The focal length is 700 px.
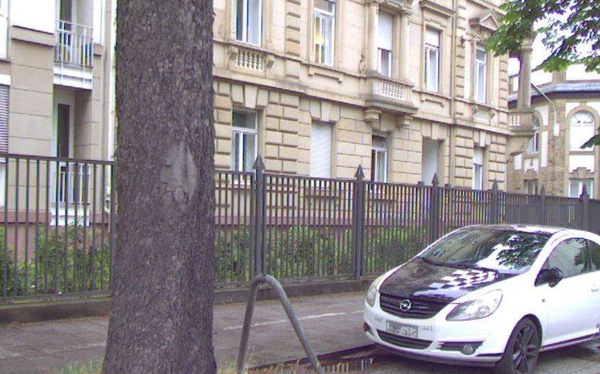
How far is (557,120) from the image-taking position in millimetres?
38638

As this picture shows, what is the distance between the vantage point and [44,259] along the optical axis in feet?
27.9

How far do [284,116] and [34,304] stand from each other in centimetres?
1245

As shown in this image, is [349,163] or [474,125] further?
[474,125]

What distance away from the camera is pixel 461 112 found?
87.5ft

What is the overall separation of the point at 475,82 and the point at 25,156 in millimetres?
21908

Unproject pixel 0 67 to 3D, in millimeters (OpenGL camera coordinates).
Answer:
(-6069, 2329, -13712)

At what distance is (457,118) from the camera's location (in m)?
26.2

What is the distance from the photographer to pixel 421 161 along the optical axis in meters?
25.0

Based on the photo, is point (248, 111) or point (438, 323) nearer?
point (438, 323)

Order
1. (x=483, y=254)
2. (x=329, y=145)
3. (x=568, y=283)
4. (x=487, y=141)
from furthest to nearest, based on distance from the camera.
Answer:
(x=487, y=141) → (x=329, y=145) → (x=483, y=254) → (x=568, y=283)

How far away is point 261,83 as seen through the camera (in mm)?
18931

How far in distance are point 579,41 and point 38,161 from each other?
29.5ft

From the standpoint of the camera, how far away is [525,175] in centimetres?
4122

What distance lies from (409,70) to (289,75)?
5.88 metres

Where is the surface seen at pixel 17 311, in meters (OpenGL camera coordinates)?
(-3.30, -1.41, -7.83)

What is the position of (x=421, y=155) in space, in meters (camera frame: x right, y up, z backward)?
(4.19, 1.06, -24.95)

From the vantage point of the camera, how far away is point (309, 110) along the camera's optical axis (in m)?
20.7

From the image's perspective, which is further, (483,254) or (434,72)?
(434,72)

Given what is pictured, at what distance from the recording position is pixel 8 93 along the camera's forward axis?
13875 millimetres

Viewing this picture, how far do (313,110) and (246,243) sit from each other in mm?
10217

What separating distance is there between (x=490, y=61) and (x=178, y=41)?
2596 centimetres

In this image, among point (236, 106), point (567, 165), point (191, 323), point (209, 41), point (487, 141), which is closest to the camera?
point (209, 41)
